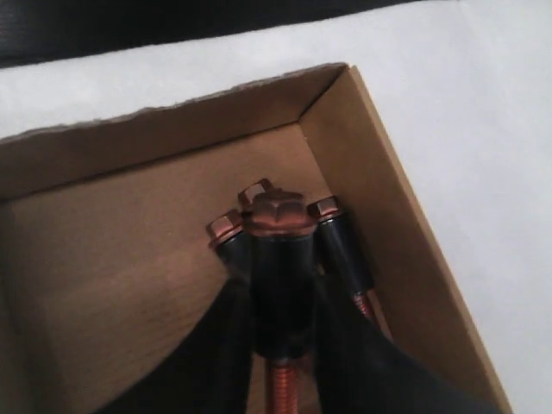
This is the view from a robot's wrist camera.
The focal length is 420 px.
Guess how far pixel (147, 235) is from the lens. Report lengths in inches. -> About 7.0 inches.
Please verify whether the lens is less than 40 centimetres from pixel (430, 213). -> Yes.
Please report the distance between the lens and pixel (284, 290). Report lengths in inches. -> About 4.2 inches.
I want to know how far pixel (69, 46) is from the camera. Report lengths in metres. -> About 0.185 metres.
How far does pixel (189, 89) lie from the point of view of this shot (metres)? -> About 0.197 metres.
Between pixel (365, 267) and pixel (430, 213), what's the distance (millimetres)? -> About 60 millimetres.
